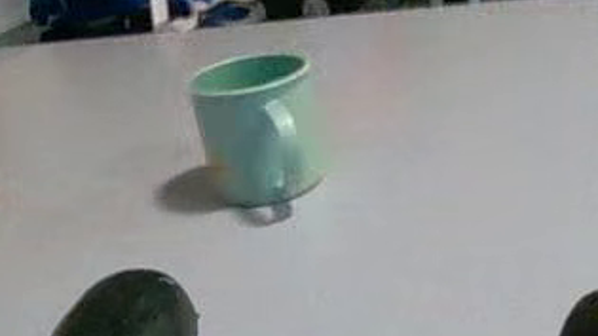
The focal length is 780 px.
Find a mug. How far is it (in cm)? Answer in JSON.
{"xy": [253, 101], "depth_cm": 44.0}
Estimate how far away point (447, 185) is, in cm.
45.4
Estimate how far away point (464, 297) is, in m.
0.349
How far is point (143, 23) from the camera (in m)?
1.030
